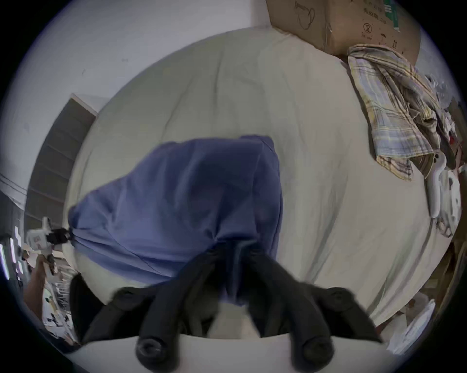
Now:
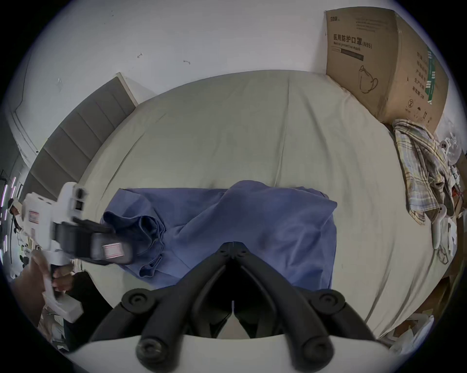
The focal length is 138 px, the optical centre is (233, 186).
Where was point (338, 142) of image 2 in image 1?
[243, 86]
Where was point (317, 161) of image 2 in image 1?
[203, 118]
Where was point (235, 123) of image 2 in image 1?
[146, 108]
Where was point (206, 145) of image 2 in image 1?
[123, 139]
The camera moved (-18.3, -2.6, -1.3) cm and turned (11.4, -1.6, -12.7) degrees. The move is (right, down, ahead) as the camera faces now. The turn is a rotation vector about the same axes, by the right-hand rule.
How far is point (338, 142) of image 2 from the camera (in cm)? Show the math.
Same point in image 1: (243, 86)
Lens distortion: too large to triangulate
Depth by eye ≈ 24.7 cm
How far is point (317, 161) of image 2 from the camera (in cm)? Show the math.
Same point in image 1: (203, 118)
Lens distortion: too large to triangulate
Depth by eye ≈ 23.2 cm
